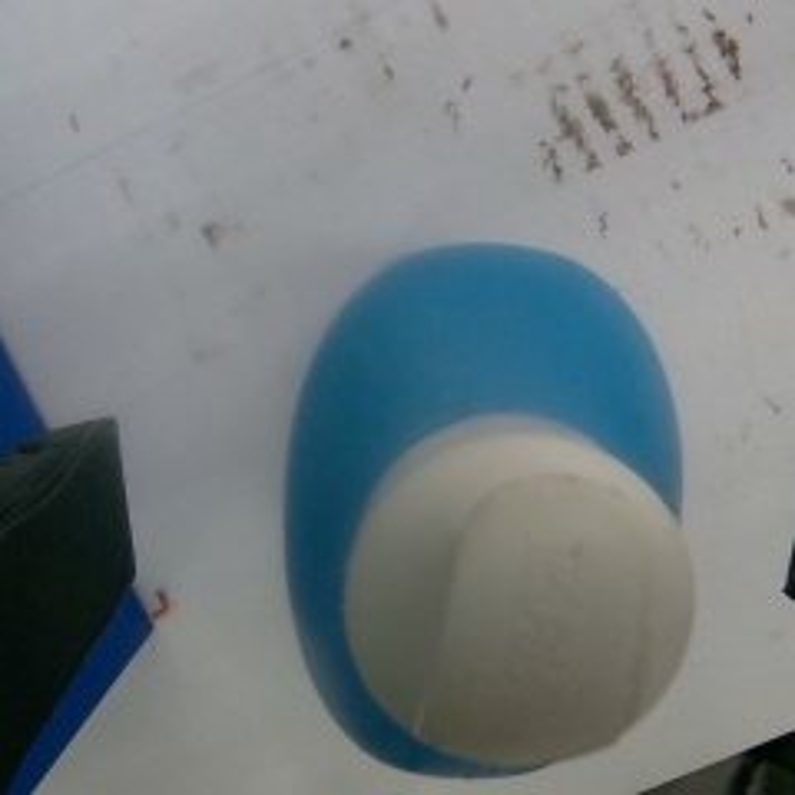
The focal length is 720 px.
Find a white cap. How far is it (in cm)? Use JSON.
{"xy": [521, 591], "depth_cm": 5.8}
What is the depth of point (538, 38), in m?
0.233
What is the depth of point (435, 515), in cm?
6.2
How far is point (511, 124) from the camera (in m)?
0.238
